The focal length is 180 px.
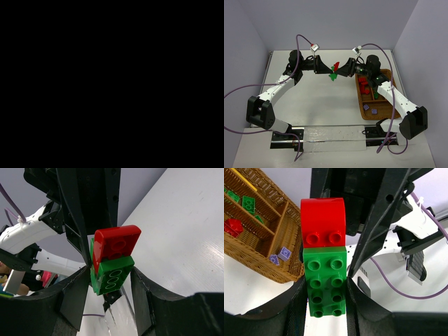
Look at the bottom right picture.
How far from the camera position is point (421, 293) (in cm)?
142.8

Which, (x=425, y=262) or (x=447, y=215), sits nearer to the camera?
(x=447, y=215)

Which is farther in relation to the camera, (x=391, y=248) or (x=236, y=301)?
(x=391, y=248)

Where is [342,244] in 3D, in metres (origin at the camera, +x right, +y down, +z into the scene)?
(0.005, -0.006, 0.129)

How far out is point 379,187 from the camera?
16.9 centimetres

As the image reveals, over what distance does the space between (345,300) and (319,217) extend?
70mm

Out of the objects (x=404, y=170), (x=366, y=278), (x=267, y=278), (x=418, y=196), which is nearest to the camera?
(x=404, y=170)

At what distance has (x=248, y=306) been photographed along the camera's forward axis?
406mm

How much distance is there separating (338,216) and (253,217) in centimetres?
39.6

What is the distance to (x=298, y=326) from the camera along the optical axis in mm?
101

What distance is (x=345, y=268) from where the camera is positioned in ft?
0.43

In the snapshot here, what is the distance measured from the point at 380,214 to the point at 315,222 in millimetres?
67

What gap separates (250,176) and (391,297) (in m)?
1.36

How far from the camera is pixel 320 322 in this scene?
23.93 inches

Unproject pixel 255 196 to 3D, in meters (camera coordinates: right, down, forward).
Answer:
(-0.228, -0.159, 0.498)

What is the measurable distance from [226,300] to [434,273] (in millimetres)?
1281

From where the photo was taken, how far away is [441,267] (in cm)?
118.8

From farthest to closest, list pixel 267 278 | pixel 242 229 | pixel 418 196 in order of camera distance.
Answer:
pixel 418 196, pixel 267 278, pixel 242 229

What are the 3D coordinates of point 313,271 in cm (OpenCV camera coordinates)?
(-1.7, 1.4, 12.5)

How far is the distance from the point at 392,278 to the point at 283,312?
1.32m

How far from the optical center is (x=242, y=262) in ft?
1.41

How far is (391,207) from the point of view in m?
0.16
